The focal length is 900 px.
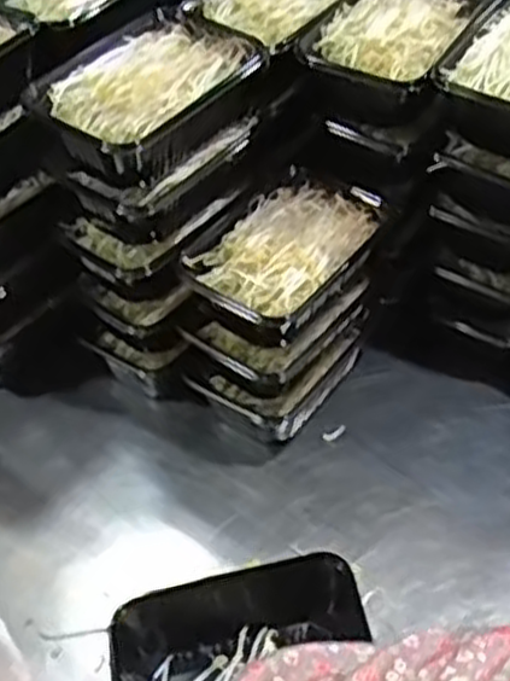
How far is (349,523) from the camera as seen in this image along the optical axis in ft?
2.583

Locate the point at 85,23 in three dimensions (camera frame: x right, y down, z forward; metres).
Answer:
(-0.149, -0.279, 0.792)

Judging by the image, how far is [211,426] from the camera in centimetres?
87.0

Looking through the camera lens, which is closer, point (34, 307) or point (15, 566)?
point (15, 566)

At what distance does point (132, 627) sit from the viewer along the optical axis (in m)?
0.679

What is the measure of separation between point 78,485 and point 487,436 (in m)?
0.383

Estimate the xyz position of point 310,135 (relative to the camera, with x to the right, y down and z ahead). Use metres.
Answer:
(0.050, -0.185, 0.805)

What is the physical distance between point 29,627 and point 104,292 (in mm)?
290

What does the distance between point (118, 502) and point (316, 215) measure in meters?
0.312

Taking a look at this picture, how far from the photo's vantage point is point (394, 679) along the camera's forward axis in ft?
1.481

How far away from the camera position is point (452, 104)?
2.309ft

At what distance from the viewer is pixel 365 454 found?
0.834 m

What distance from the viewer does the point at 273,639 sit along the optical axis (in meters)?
0.716

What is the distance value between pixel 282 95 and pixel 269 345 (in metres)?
0.221

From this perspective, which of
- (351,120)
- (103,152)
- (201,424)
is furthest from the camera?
(201,424)

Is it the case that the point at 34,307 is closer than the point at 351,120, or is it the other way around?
the point at 351,120

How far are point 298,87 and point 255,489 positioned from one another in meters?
0.360

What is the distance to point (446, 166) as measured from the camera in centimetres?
73.4

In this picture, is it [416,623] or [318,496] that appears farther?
[318,496]

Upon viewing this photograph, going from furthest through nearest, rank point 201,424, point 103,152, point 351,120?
1. point 201,424
2. point 351,120
3. point 103,152

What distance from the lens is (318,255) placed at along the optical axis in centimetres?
75.2

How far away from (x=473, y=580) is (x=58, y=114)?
1.645 feet

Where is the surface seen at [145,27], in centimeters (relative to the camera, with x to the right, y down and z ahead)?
(-9.5, -27.0, 77.3)
